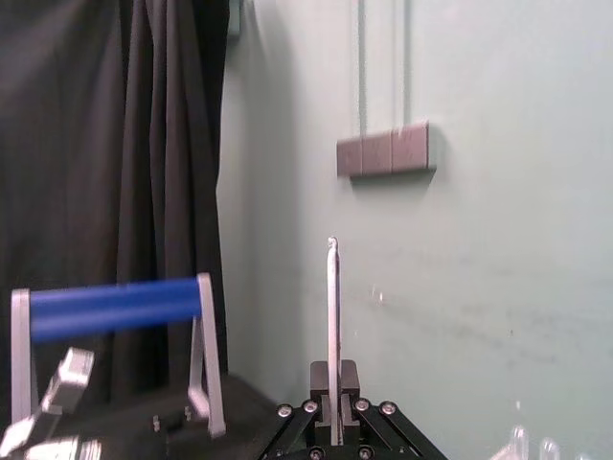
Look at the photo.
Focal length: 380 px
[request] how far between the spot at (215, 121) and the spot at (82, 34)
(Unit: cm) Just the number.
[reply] 49.7
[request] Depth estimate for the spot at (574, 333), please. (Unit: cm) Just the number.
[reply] 59.4
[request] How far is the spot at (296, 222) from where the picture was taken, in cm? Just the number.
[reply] 115.1
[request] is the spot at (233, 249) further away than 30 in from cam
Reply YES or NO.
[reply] YES
